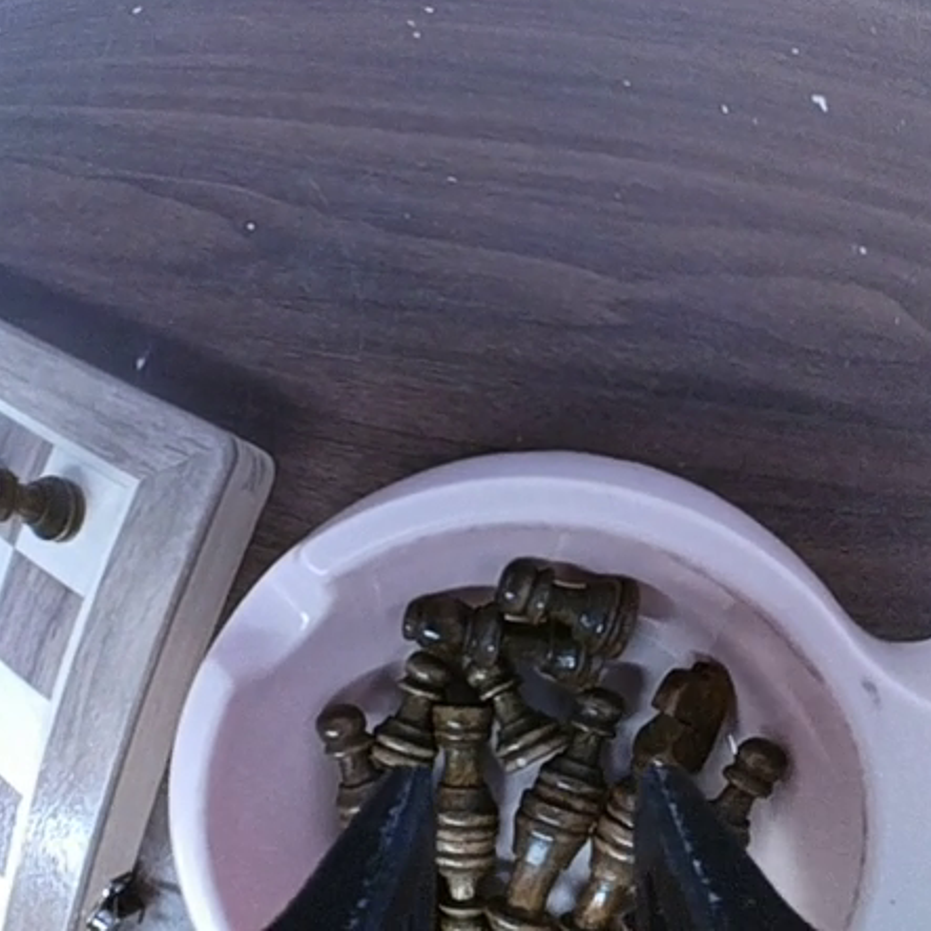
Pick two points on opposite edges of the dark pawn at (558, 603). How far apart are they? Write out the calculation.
True size ≈ 2.8 cm
Opposite edges: (496, 588), (634, 622)
Size in the image = sqrt((634 - 496)^2 + (622 - 588)^2) = 142 px
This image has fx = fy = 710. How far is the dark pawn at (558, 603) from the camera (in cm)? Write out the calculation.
Distance = focal length * true size / size in the image = 710 * 2.8 / 142 = 14.0 cm
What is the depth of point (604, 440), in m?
0.175
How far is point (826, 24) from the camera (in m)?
0.207
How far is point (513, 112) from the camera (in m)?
0.206
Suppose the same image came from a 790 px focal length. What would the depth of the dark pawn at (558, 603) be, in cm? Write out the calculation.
Distance = focal length * true size / size in the image = 790 * 2.8 / 142 = 15.6 cm
